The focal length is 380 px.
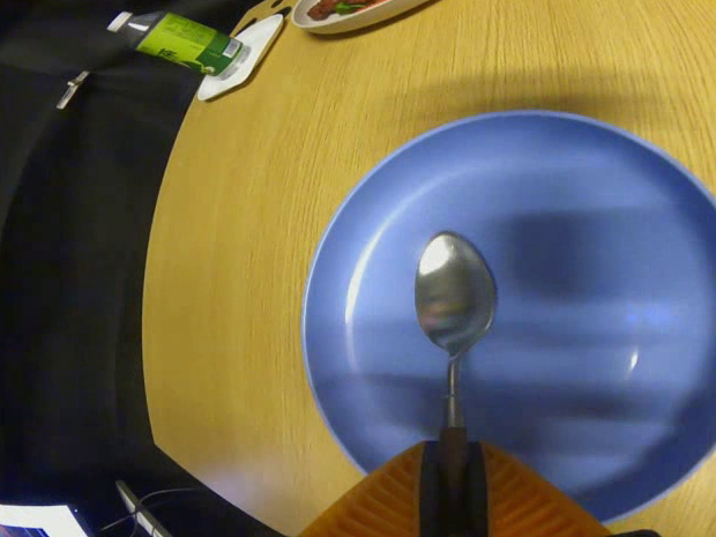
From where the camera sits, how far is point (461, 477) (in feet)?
0.341

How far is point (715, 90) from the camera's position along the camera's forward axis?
110 mm

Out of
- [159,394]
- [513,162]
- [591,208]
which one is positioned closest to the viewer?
[591,208]

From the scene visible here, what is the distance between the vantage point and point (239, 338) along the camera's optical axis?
0.293 meters

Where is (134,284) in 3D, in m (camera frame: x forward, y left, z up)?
(0.763, 0.524, -0.026)

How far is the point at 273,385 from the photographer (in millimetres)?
261

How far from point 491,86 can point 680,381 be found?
0.208m

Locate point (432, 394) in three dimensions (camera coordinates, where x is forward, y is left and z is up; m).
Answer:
(0.174, -0.035, -0.071)

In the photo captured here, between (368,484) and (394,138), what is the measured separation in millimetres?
216

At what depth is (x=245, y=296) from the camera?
29.4cm

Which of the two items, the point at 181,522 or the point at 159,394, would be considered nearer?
the point at 159,394

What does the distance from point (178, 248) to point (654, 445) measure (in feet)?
1.459

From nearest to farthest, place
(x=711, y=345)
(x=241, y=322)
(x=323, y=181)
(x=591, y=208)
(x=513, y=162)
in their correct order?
(x=711, y=345) < (x=591, y=208) < (x=513, y=162) < (x=323, y=181) < (x=241, y=322)

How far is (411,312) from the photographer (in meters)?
0.189

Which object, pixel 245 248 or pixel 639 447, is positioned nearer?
pixel 639 447

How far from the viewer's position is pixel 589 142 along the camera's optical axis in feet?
0.452

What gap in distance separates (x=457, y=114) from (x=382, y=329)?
14.9 centimetres

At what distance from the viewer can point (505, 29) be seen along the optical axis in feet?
0.642

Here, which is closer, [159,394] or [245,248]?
[245,248]

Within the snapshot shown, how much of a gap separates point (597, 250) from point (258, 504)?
34.5 cm

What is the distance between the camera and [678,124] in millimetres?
124

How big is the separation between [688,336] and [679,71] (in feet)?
0.556

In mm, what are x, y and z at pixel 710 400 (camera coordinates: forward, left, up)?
(88, -130, -56)
